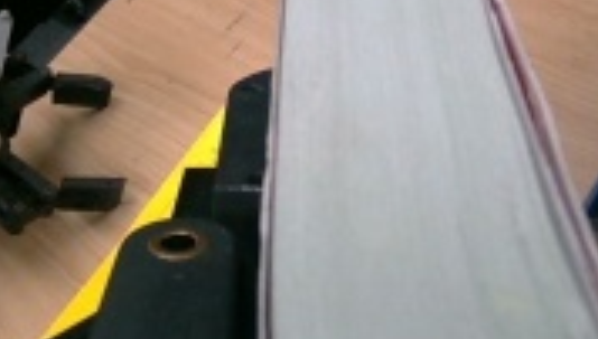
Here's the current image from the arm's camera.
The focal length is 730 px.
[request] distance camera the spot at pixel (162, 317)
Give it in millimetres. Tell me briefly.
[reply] It's about 66 mm away.
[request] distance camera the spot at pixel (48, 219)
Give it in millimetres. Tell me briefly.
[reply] It's about 489 mm away.
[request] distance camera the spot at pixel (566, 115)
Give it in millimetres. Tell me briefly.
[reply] It's about 363 mm away.
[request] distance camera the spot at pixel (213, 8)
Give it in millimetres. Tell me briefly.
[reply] It's about 536 mm away.
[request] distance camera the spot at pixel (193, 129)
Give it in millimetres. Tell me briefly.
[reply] It's about 475 mm away.
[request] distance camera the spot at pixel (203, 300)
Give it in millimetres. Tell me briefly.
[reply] It's about 68 mm away.
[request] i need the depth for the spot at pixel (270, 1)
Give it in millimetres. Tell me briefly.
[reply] It's roughly 511 mm from the lens.
